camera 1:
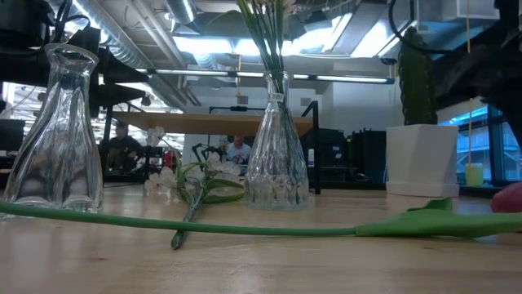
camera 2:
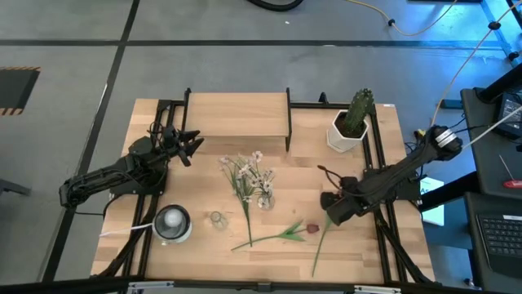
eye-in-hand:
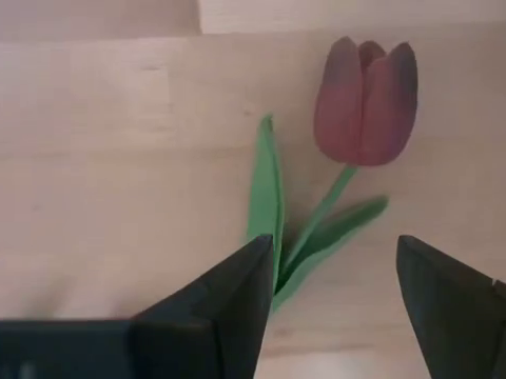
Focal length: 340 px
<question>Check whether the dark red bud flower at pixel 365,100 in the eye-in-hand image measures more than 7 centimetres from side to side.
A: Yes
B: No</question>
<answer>B: No</answer>
